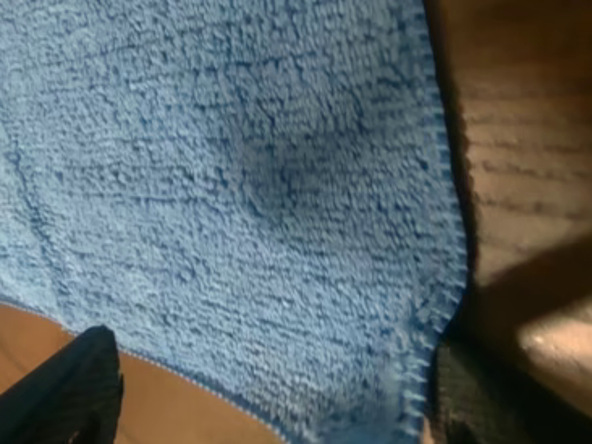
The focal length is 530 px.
Aiming the tool tip at the blue cloth seen at (144,101) without moving forward requires 2.8 cm to the left and 3.5 cm up.
The forward offset of the blue cloth seen at (144,101) from the gripper's fingertips along the gripper's pointing direction is 4.5 cm.
